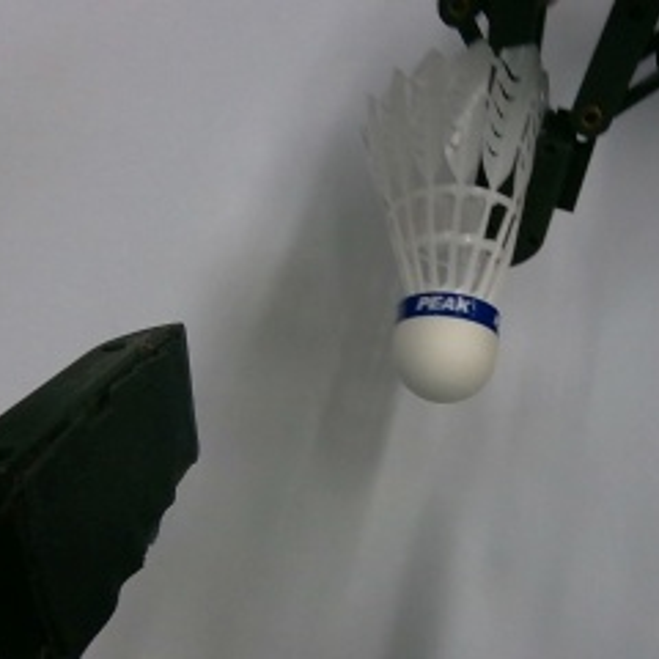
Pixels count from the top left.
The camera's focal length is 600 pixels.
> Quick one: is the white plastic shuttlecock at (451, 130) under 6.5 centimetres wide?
yes
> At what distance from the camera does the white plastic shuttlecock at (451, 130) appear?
14.3 centimetres
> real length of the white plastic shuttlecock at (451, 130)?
8.4 centimetres
